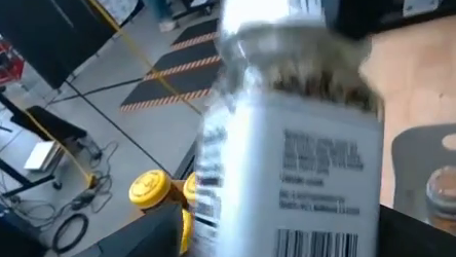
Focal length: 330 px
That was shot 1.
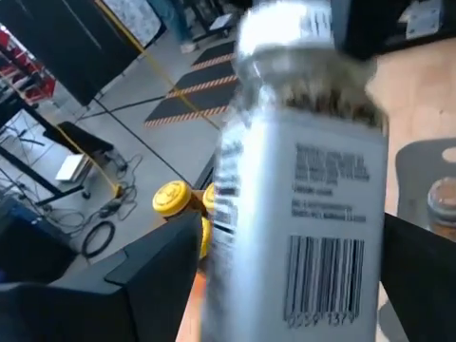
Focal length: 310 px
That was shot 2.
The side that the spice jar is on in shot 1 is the right.
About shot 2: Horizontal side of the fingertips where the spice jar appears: right
